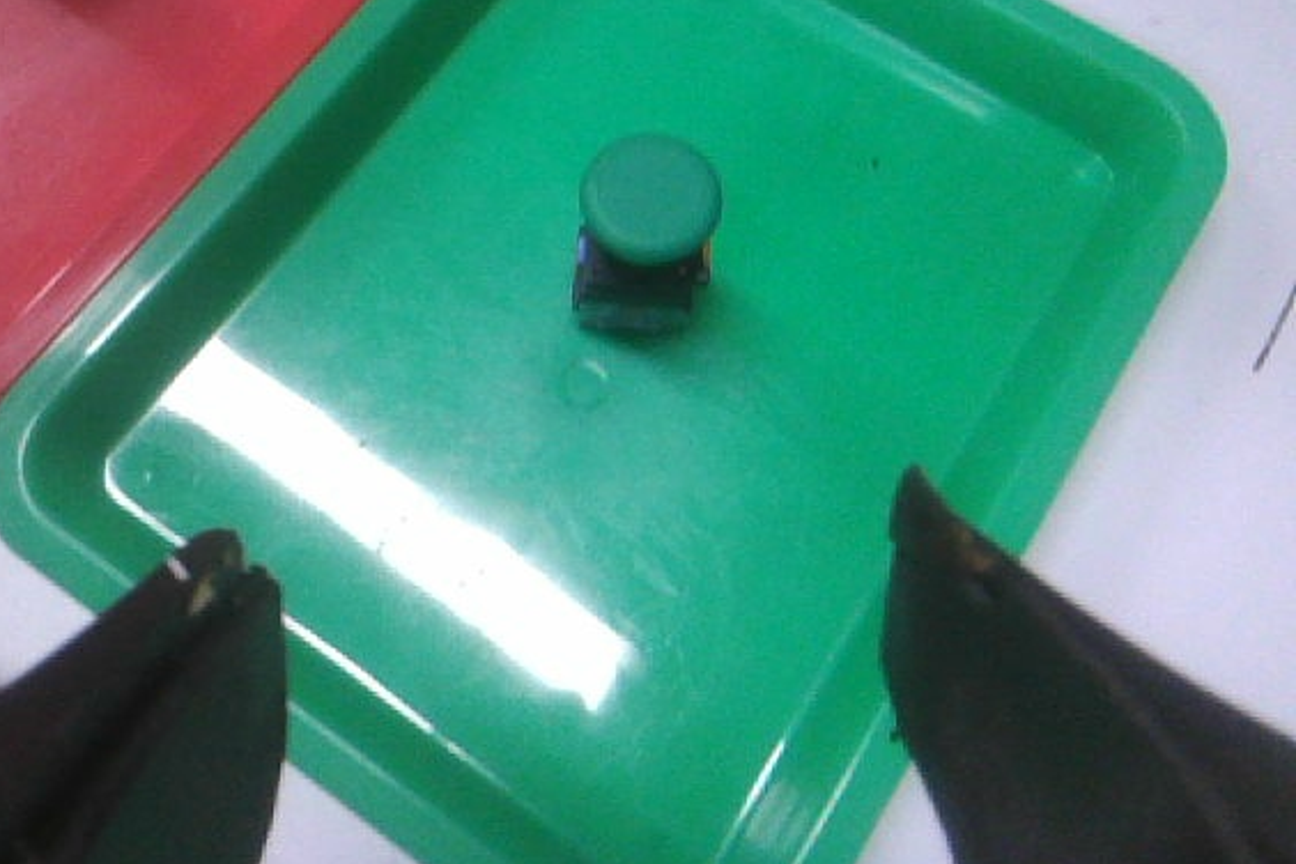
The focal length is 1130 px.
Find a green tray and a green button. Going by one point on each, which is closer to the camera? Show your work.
Green tray: at (577, 561), depth ≈ 33.2 cm
Green button: at (649, 189), depth ≈ 29.4 cm
Compare the depths: 29.4 < 33.2
Answer: green button
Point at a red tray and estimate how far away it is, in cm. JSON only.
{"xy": [17, 127], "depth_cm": 37.8}
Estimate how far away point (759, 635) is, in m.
0.326
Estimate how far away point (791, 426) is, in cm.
34.9
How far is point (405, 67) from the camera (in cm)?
38.2
